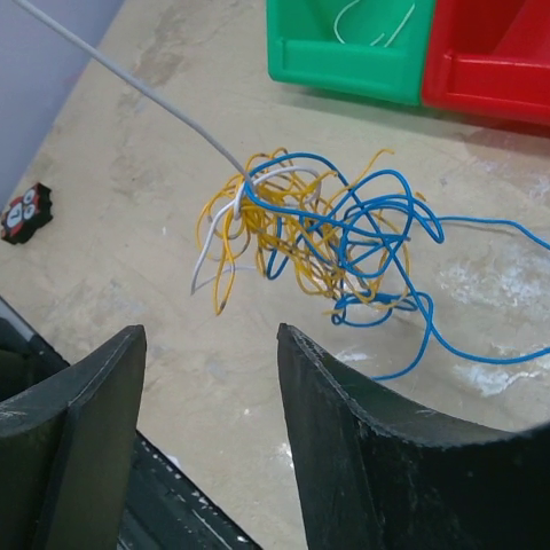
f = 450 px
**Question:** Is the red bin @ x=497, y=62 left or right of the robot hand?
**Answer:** right

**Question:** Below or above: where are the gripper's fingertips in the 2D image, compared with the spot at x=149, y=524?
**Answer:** In the 2D image, the gripper's fingertips are above the spot at x=149, y=524.

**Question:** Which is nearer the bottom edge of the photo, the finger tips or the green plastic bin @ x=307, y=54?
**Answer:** The finger tips are closer to the bottom edge than the green plastic bin @ x=307, y=54.

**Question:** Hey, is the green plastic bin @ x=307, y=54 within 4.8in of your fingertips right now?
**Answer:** no

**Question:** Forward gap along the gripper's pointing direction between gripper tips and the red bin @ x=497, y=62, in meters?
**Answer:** 0.146m from the fingertips.

